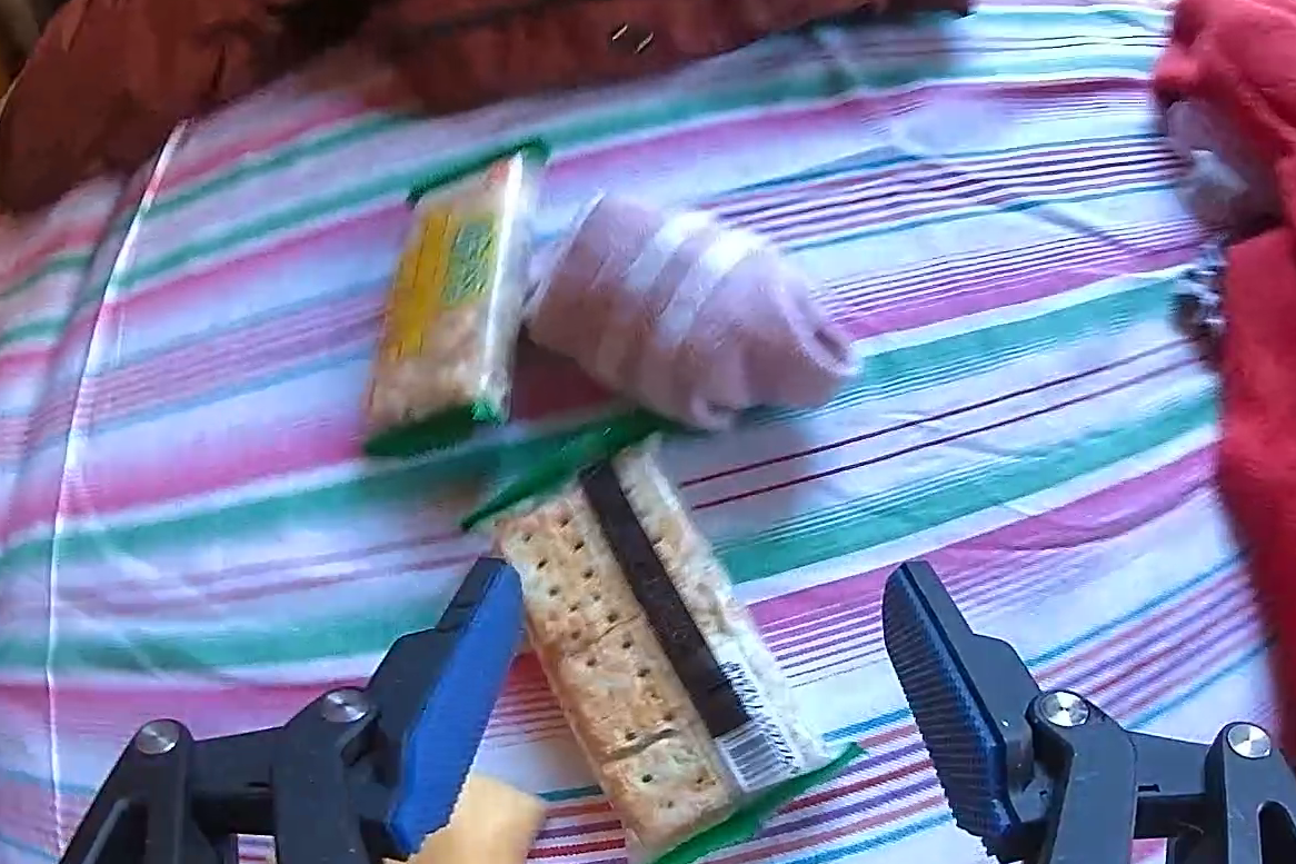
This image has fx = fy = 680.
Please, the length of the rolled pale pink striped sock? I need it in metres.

Approximately 0.090 m

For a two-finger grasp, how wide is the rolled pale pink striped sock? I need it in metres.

Approximately 0.055 m

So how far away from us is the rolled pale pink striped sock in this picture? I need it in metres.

Approximately 0.174 m

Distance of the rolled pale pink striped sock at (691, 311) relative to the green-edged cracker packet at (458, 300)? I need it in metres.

Approximately 0.074 m

